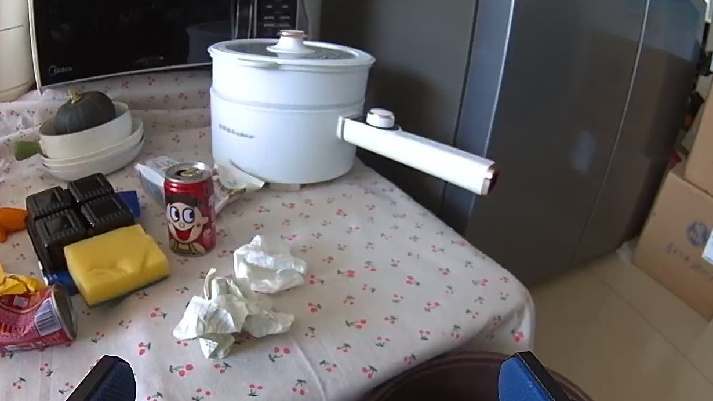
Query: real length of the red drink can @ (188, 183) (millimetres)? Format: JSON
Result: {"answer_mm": 98}
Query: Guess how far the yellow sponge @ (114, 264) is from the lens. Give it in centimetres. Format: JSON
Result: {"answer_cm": 34.6}
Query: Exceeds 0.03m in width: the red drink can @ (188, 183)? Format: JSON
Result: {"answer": true}
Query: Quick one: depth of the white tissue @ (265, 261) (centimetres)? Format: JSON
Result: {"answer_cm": 38.9}
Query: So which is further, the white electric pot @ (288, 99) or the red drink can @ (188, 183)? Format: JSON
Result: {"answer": "white electric pot"}
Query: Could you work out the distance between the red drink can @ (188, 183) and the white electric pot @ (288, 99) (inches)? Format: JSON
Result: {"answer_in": 7.5}
